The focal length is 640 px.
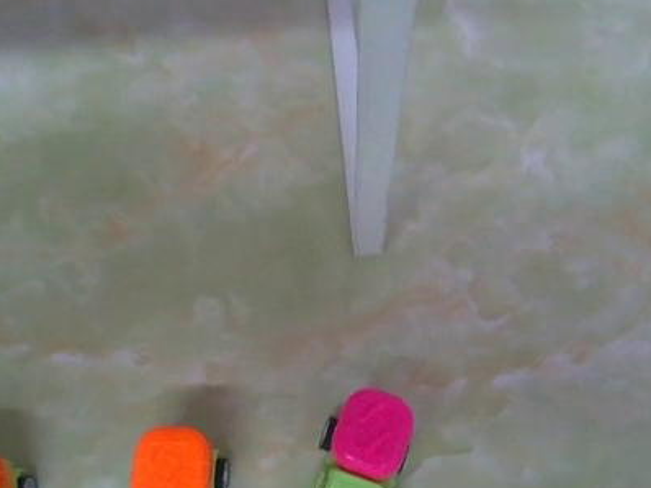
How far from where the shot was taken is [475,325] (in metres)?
0.258

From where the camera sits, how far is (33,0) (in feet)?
1.086

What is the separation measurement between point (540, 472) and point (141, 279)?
178 mm

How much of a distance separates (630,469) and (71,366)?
224mm

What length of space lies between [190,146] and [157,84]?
3.8 centimetres

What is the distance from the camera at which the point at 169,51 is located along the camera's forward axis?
12.47 inches

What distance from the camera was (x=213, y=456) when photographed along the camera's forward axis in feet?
0.718

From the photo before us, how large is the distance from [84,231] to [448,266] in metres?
0.157

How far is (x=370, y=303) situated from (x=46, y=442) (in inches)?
5.46

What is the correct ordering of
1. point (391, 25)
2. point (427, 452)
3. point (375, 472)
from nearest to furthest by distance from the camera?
point (391, 25) < point (375, 472) < point (427, 452)

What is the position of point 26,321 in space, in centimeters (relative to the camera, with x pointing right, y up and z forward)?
(-12.3, -3.2, 26.3)

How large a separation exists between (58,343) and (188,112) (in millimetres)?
119

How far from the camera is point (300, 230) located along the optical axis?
27.7 centimetres

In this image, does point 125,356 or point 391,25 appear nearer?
point 391,25

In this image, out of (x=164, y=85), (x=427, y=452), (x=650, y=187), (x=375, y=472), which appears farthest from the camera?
(x=164, y=85)

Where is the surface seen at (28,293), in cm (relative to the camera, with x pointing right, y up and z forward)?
(-12.4, -2.1, 26.8)

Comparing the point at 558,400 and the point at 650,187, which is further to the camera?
the point at 650,187

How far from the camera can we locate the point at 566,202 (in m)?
0.280

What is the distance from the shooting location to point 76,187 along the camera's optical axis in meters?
0.288

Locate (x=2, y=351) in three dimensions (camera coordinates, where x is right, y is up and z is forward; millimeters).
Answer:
(-131, -44, 258)

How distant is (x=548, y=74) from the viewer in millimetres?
307

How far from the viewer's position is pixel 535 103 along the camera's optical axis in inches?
11.84

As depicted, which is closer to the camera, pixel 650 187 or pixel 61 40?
pixel 650 187
